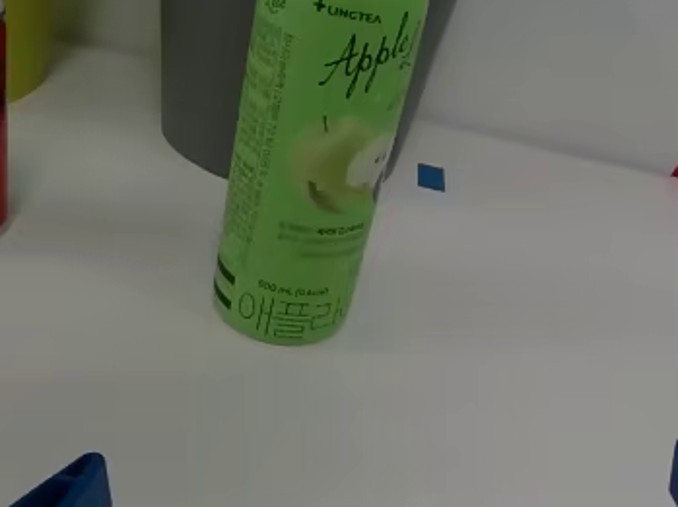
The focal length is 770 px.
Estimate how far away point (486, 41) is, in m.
0.581
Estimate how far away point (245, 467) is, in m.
0.273
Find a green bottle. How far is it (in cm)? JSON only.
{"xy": [337, 26], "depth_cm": 26.0}
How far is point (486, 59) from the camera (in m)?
0.589
